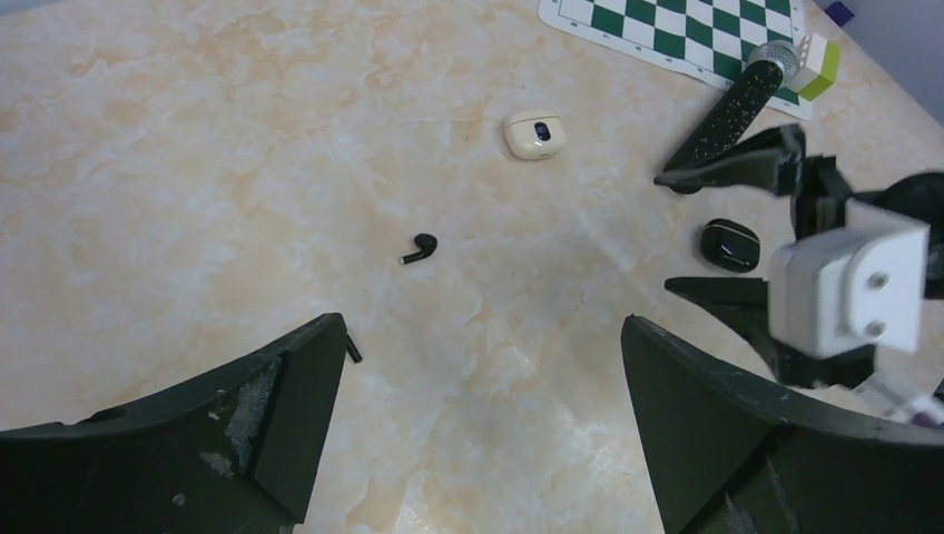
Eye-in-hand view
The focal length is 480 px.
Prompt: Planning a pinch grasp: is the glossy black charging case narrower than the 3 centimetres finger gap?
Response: no

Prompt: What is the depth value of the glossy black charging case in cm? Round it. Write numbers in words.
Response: forty-two centimetres

